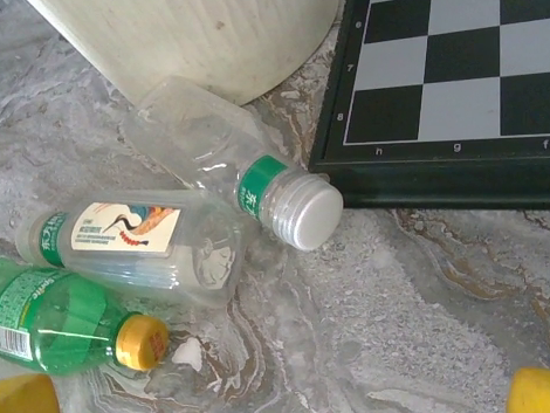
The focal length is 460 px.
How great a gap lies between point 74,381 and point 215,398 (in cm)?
10.4

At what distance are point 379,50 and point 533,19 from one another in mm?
85

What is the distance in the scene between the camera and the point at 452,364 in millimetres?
216

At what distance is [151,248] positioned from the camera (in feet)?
0.791

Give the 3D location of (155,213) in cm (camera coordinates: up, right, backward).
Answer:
(-0.4, -6.7, -25.4)

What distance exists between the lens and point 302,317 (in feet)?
0.841

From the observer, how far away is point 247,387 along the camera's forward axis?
0.810ft

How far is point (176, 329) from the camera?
0.926ft

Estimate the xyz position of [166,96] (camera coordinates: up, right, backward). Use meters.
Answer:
(0.074, -0.073, -0.312)

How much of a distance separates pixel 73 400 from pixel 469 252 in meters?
0.254

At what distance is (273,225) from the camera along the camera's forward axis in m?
0.251

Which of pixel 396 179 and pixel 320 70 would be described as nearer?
pixel 396 179

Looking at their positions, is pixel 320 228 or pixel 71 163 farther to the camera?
pixel 71 163

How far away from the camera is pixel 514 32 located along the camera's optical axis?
255 millimetres

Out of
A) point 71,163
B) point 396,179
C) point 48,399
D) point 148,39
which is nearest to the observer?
point 48,399

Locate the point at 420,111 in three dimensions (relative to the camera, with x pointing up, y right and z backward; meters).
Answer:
(0.052, 0.080, -0.250)

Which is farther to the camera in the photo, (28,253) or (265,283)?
(28,253)

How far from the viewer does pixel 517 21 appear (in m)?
0.258

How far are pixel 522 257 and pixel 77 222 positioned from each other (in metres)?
0.251

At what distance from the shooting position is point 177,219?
0.245 m

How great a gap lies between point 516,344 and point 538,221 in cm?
6.7

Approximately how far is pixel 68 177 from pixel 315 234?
0.843ft

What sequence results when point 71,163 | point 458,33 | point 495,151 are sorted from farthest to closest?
point 71,163 > point 458,33 > point 495,151
